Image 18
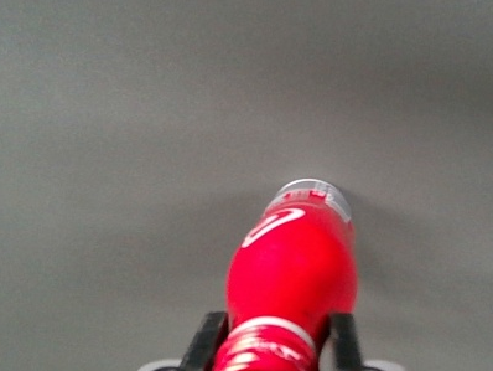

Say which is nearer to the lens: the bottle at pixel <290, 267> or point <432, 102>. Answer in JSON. {"estimate": "bottle at pixel <290, 267>"}
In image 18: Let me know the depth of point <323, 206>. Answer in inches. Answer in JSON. {"estimate_in": 8.9}
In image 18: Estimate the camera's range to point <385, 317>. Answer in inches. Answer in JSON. {"estimate_in": 11.5}
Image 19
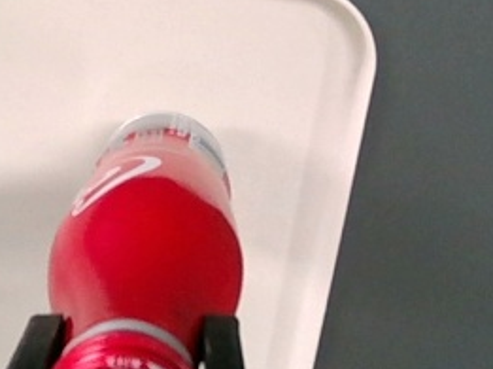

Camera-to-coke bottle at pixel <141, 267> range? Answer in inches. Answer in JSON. {"estimate_in": 6.0}
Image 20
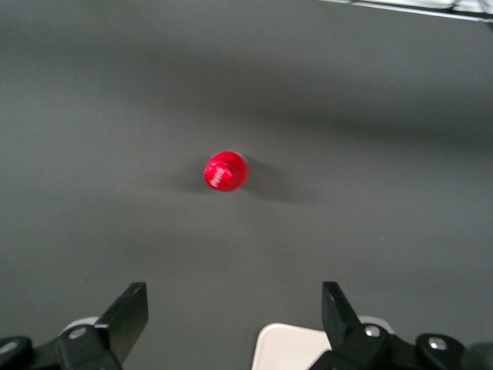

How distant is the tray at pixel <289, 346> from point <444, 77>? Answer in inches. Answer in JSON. {"estimate_in": 20.5}
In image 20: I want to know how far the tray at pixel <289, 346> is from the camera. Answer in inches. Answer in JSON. {"estimate_in": 20.1}
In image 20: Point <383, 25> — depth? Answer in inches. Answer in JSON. {"estimate_in": 18.6}
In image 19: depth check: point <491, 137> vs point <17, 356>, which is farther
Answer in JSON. {"estimate": "point <491, 137>"}
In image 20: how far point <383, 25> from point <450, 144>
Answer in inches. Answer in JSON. {"estimate_in": 8.8}
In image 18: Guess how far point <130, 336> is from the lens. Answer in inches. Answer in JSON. {"estimate_in": 12.6}
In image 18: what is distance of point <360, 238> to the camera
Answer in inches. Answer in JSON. {"estimate_in": 11.3}
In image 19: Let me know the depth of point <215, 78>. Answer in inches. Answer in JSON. {"estimate_in": 13.0}
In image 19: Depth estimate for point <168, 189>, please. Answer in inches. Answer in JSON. {"estimate_in": 7.0}
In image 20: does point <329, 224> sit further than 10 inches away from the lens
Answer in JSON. {"estimate": true}
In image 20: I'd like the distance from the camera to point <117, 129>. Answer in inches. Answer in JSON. {"estimate_in": 19.1}
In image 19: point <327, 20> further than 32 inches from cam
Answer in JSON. {"estimate": false}
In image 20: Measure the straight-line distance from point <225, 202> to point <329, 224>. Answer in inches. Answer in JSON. {"estimate_in": 7.0}
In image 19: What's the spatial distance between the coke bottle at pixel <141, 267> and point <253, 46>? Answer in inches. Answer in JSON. {"estimate_in": 7.7}
